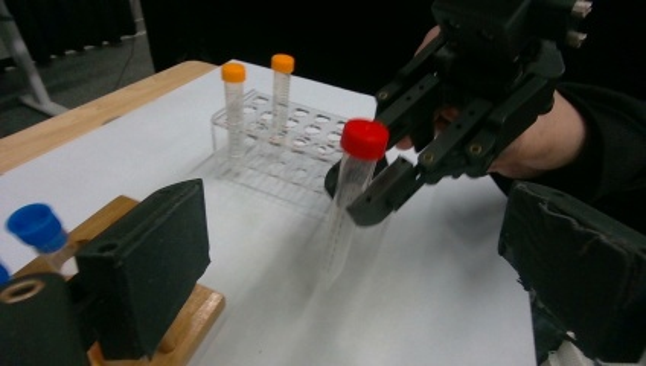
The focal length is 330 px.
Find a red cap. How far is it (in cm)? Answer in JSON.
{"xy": [364, 138], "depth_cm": 14.9}
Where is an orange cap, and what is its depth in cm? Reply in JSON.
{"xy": [281, 60], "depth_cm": 31.9}
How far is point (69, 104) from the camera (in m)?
1.573
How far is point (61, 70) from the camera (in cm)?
182.4
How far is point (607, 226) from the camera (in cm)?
6.5
